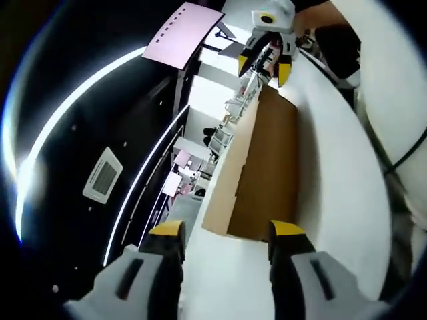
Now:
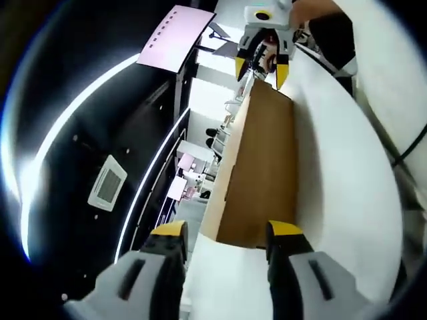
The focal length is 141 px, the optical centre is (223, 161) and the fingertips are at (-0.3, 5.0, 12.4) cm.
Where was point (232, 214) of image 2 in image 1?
[241, 206]
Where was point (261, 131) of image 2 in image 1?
[268, 134]
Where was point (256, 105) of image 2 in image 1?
[264, 110]
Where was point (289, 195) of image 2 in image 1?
[290, 195]
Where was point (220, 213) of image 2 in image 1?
[229, 206]
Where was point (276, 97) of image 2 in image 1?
[282, 104]
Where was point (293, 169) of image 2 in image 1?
[295, 171]
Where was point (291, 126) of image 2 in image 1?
[294, 131]
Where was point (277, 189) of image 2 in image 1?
[279, 188]
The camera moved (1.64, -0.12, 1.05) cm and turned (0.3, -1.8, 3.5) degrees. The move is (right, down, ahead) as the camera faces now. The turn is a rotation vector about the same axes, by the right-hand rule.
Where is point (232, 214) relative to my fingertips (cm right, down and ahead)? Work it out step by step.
In image 1: (241, 206)
Lens distortion: too large to triangulate
Estimated depth ≈ 12.7 cm
Right of the camera ≈ 0.8 cm
Down from the camera ≈ 5.0 cm
From the fingertips = (right, down, depth) − fingertips = (0.8, 5.0, 12.7) − (-0.3, 5.0, 12.4) = (1.1, 0.0, 0.3) cm
Between the fingers? yes
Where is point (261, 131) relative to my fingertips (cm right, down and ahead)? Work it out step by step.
In image 1: (268, 134)
Lens distortion: small
With the camera's turn undone = (268, 134) rotated by (-0.3, 1.8, -3.5) degrees = (271, 132)
Parallax in x = 271 − 261 = 10 px
Pixels from centre = 271 − 223 = 48 px
Depth = (focal length × move right − pixels from centre × move ahead) / parallax = (141 × 1.64 − 48 × 1.05) / 10 = (231.24 − 50.4) / 10 = 180.84 / 10 = 18.1 cm
Right of the camera ≈ 5.1 cm
Down from the camera ≈ -4.1 cm
From the fingertips = (right, down, depth) − fingertips = (5.1, -4.1, 18.1) − (-0.3, 5.0, 12.4) = (5.4, -9.1, 5.7) cm
Between the fingers? no
